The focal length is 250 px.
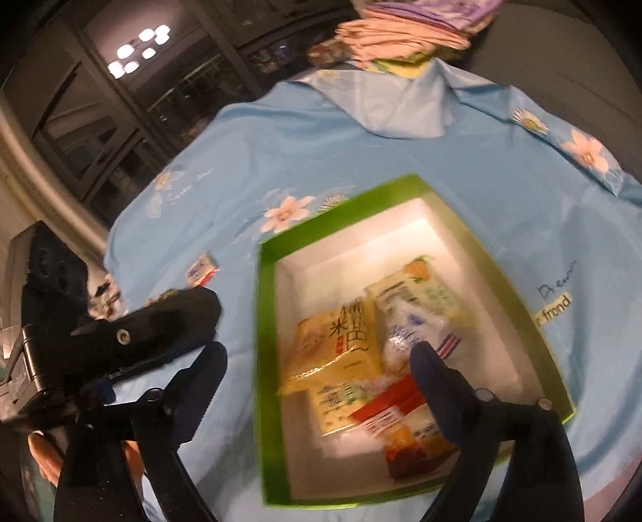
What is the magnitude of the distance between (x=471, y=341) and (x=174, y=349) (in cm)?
21.5

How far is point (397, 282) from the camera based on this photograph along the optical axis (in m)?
0.233

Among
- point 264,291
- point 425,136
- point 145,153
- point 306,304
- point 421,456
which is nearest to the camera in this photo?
point 421,456

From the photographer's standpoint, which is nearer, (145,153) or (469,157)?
(469,157)

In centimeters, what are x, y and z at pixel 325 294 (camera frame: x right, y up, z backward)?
(0.7, -2.3, -28.6)

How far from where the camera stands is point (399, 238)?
28.3 cm

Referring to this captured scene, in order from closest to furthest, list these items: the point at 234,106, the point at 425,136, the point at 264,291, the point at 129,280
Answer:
the point at 264,291
the point at 425,136
the point at 234,106
the point at 129,280

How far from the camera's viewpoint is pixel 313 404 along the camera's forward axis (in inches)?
7.74

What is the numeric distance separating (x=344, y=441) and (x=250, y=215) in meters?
0.451

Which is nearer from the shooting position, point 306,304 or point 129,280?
point 306,304

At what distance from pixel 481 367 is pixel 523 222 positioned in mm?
186

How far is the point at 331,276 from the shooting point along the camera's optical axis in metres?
0.297

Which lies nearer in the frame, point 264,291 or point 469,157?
point 264,291

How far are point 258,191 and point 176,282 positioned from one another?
28.4 cm

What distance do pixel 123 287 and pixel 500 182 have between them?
1031 millimetres

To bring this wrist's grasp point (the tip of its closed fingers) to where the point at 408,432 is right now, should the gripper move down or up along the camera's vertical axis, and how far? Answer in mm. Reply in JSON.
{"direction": "down", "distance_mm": 72}

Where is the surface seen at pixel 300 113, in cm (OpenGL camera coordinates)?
(-4.2, 37.9, -49.2)

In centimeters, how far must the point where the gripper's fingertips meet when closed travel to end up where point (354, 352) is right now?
5.0

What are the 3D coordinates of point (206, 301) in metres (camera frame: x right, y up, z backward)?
(-0.040, -0.010, -0.081)

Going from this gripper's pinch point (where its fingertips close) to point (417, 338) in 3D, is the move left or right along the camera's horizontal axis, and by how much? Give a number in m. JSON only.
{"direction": "right", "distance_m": 0.069}

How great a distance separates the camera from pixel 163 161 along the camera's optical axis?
3.296 ft

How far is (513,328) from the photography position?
0.142m

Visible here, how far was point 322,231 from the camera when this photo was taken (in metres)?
0.283

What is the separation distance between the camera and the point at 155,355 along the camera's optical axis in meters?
0.065

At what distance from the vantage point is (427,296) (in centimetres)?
20.5

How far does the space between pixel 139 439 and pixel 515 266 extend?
30.6 cm

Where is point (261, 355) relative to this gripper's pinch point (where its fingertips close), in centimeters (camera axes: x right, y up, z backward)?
(-4.8, -3.0, -6.3)
